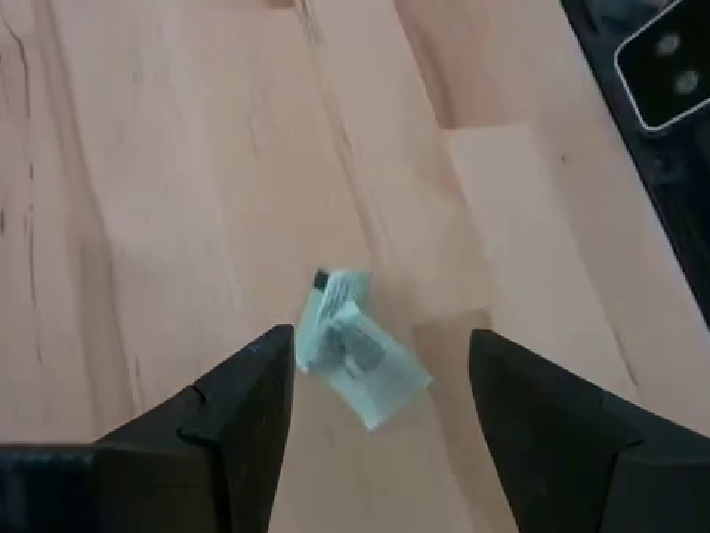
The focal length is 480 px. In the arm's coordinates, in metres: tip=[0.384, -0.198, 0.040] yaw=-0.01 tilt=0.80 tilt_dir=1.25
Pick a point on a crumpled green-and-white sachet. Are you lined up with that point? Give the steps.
Crumpled green-and-white sachet: at (354, 351)
Spot straight below the gripper: (339, 383)
Gap right in the picture ≈ 0.004 m
Gap up in the picture ≈ 0.009 m
Picture right, in the arm's axes = (cos(yaw), sin(yaw)) = (cos(-0.01), sin(-0.01)) = (1.000, -0.010)
Picture up, in the arm's axes = (-sin(yaw), cos(yaw)) = (0.010, 1.000)
Move = gap right · picture right + gap up · picture up = 0.004 · (1.000, -0.010) + 0.009 · (0.010, 1.000) = (0.004, 0.009) m
New position = tip + move = (0.384, -0.198) + (0.004, 0.009) = (0.388, -0.189) m
Length of the move = √(0.004² + 0.009²) = 0.010 m
Lined up (within 0.02 m)? 0.010 < 0.02, so yes
